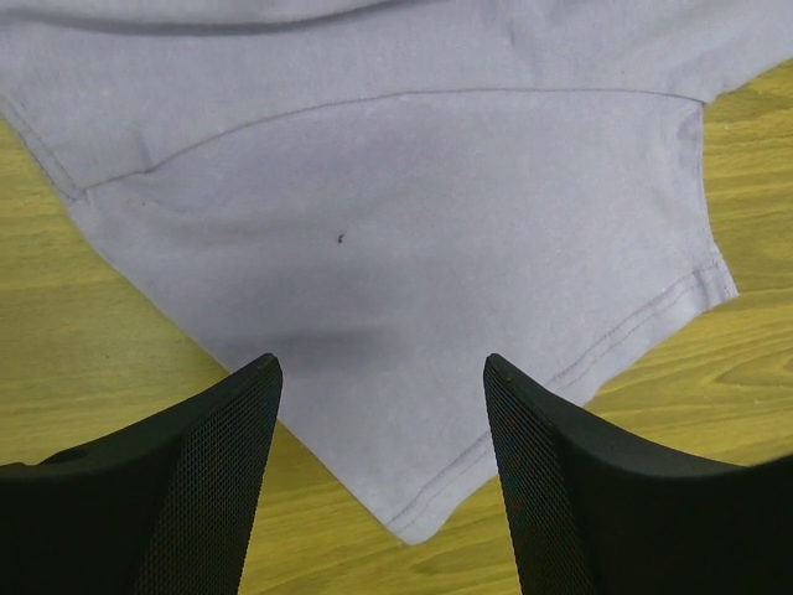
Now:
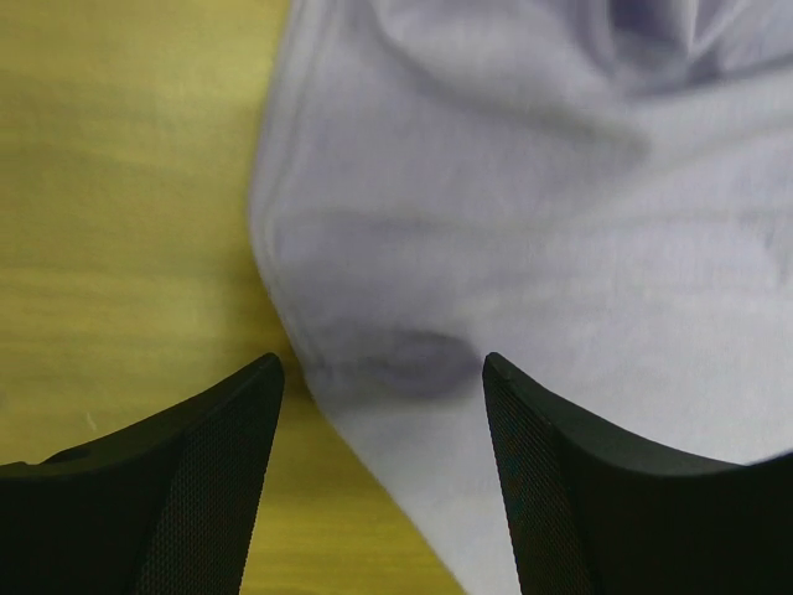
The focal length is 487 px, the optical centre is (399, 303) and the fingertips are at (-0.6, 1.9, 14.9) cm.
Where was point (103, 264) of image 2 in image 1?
out of view
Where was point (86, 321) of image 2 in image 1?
out of view
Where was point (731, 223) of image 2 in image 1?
[473, 14]
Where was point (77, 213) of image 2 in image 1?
out of view
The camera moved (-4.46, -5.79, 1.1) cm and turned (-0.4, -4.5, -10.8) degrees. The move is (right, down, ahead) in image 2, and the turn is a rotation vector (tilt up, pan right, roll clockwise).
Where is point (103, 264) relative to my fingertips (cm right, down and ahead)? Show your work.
Same point in image 1: out of view, so can't triangulate
Depth by eye ≈ 13.7 cm
Right of the camera = (x − centre x) × depth / focal length = (103 − 399) × 13.7 / 487 = -8.3 cm
Down from the camera = (y − centre y) × depth / focal length = (264 − 303) × 13.7 / 487 = -1.1 cm
From the fingertips = (right, down, depth) − fingertips = (-8.3, -1.1, 13.7) − (-0.6, 1.9, 14.9) = (-7.7, -3.0, -1.2) cm
Between the fingers? no
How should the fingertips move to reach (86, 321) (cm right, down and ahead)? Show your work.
Same point in image 1: out of view, so can't triangulate
Depth by eye ≈ 14.1 cm
Right of the camera = (x − centre x) × depth / focal length = (86 − 399) × 14.1 / 487 = -9.1 cm
Down from the camera = (y − centre y) × depth / focal length = (321 − 303) × 14.1 / 487 = 0.5 cm
From the fingertips = (right, down, depth) − fingertips = (-9.1, 0.5, 14.1) − (-0.6, 1.9, 14.9) = (-8.5, -1.4, -0.8) cm
Between the fingers? no
